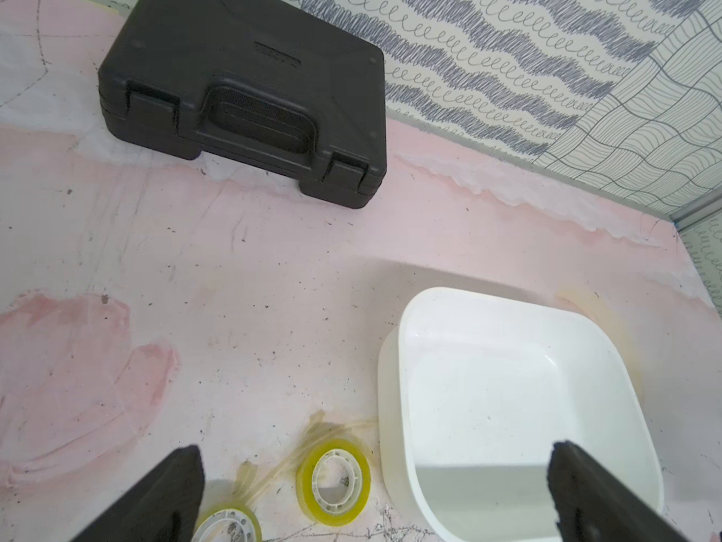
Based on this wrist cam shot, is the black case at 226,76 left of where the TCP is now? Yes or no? Yes.
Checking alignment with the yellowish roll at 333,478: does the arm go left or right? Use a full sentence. Measured against the claw, the yellowish roll at 333,478 lies left.
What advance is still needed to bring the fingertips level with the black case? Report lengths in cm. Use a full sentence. The axial distance from the jaws to the black case is 27.5 centimeters.
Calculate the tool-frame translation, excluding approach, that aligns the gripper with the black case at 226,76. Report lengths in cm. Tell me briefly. Shift 12.4 centimeters left and 7.6 centimeters up.
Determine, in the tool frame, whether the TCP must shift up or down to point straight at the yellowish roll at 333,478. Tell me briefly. It's down.
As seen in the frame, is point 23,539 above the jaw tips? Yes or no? No.
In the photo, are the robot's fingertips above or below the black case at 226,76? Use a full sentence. In the photo, the robot's fingertips are below the black case at 226,76.
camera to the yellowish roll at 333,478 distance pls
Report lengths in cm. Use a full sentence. The scene depth at the yellowish roll at 333,478 is 26.3 centimeters.
